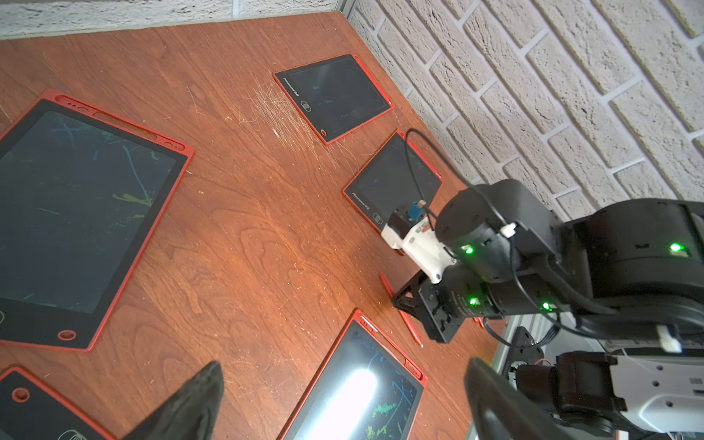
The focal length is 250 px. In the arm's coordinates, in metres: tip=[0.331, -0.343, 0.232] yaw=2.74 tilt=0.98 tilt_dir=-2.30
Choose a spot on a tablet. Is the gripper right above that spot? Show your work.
Tablet: pixel (91, 173)
Going straight down, the gripper lands at: (263, 355)
Error right in the picture ≈ -0.195 m
Error up in the picture ≈ 0.162 m
Picture right, in the arm's axes = (cos(yaw), sin(yaw)) = (cos(2.74), sin(2.74)) = (-0.920, 0.391)
Picture up, in the arm's axes = (-sin(yaw), cos(yaw)) = (-0.391, -0.920)
Move = error right × picture right + error up × picture up = -0.195 × (-0.920, 0.391) + 0.162 × (-0.391, -0.920) = (0.116, -0.225) m
Target = tip + move = (0.331, -0.343) + (0.116, -0.225) = (0.447, -0.568) m
Distance to move = √(0.116² + (-0.225)²) = 0.253 m
Lined up (within 0.02 m)? 0.253 ≥ 0.02, so no
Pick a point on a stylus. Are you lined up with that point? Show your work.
Stylus: pixel (385, 280)
Going straight down, the gripper lands at: (263, 355)
Error right in the picture ≈ 0.164 m
Error up in the picture ≈ 0.094 m
Picture right, in the arm's axes = (cos(yaw), sin(yaw)) = (cos(2.74), sin(2.74)) = (-0.920, 0.391)
Picture up, in the arm's axes = (-sin(yaw), cos(yaw)) = (-0.391, -0.920)
Move = error right × picture right + error up × picture up = 0.164 × (-0.920, 0.391) + 0.094 × (-0.391, -0.920) = (-0.188, -0.022) m
Target = tip + move = (0.331, -0.343) + (-0.188, -0.022) = (0.143, -0.365) m
Distance to move = √((-0.188)² + (-0.022)²) = 0.189 m
Lined up (within 0.02 m)? 0.189 ≥ 0.02, so no
